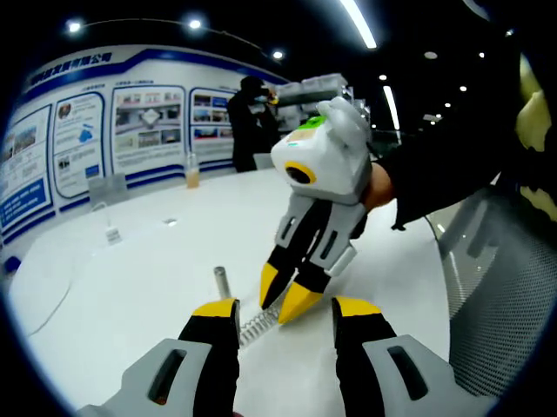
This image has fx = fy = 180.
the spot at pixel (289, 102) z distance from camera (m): 2.7
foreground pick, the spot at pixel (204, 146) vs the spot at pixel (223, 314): spot at pixel (223, 314)
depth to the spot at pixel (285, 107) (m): 3.0
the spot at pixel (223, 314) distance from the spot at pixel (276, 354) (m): 0.1
